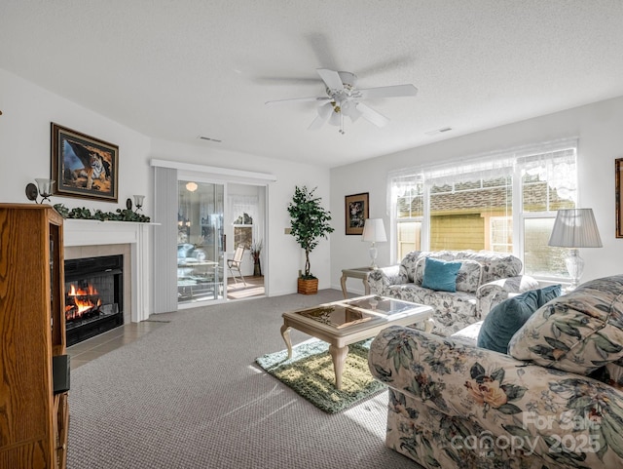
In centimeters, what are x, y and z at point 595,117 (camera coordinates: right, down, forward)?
(289, -119, 314)

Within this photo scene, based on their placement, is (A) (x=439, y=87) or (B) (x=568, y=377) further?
(A) (x=439, y=87)

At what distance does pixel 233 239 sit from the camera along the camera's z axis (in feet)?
26.2

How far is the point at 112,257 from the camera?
12.4ft

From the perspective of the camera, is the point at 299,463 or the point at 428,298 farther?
the point at 428,298

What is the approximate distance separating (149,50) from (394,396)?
276 centimetres

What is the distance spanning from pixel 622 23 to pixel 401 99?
5.05 ft

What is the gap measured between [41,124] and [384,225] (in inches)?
175

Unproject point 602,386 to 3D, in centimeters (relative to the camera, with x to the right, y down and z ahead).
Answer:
(90, 47, 96)

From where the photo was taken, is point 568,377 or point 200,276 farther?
point 200,276

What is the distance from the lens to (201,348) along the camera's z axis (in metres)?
3.09

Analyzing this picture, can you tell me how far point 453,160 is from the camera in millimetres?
4309

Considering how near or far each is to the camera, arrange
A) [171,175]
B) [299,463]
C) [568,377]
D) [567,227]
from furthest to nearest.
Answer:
[171,175]
[567,227]
[299,463]
[568,377]

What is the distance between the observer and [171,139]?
4.45m

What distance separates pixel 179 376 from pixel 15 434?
1.65 metres

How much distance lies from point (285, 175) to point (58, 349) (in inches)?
181

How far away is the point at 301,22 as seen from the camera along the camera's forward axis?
1.92m

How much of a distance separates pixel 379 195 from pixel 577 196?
8.89 feet

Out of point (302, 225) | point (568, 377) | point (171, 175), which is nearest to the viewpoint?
point (568, 377)

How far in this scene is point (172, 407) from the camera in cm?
206

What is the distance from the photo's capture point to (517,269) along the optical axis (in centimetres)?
345

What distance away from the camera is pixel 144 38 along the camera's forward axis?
2.08 m

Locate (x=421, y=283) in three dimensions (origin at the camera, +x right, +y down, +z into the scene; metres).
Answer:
(1.40, 0.62, 3.90)
